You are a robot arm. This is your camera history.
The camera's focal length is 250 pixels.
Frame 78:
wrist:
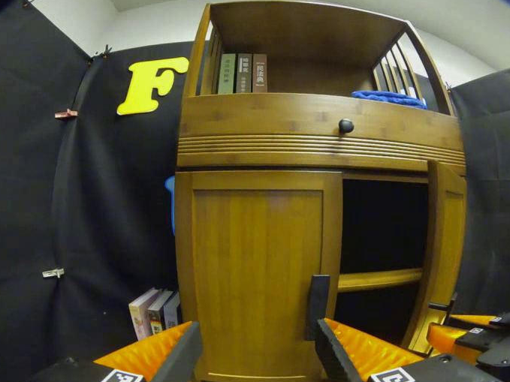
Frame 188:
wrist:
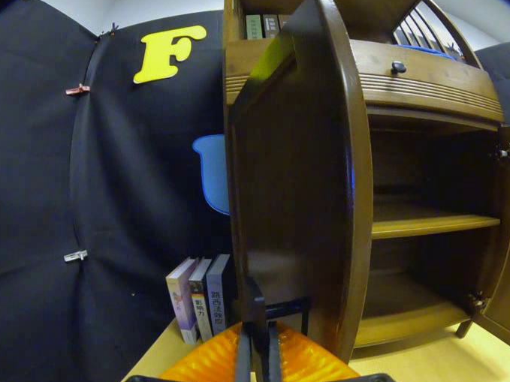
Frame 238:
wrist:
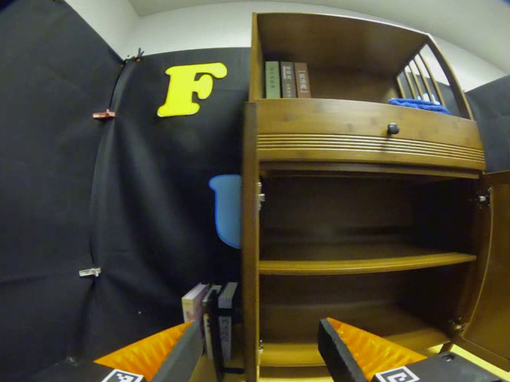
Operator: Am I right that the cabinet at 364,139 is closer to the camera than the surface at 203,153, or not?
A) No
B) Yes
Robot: B)
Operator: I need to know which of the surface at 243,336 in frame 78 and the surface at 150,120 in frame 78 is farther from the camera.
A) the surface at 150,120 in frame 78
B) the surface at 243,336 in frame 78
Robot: A)
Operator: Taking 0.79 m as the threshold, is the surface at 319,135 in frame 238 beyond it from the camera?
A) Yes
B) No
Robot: B)
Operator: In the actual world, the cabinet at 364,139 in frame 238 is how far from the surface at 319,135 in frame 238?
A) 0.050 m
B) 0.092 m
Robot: B)
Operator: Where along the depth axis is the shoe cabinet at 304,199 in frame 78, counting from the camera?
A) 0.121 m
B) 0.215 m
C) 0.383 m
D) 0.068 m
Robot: C)
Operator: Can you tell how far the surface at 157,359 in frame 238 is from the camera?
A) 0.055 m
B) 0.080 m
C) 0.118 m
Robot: B)
